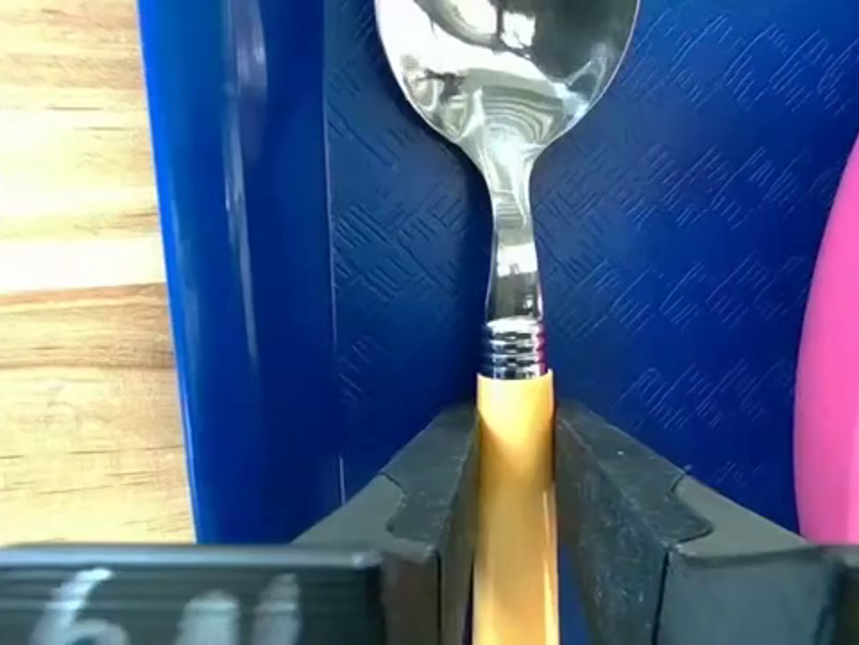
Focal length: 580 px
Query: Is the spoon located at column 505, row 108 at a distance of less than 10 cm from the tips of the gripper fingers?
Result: yes
